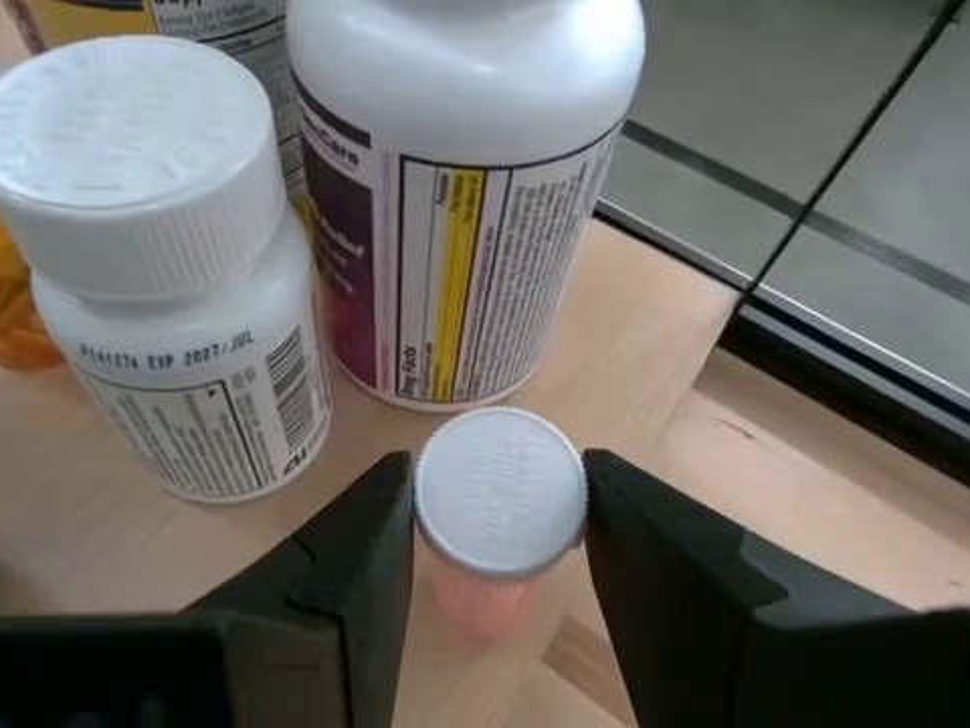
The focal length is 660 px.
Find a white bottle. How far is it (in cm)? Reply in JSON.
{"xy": [124, 158], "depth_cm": 9.3}
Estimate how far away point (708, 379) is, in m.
0.249
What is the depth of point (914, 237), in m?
1.337
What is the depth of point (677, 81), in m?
1.679
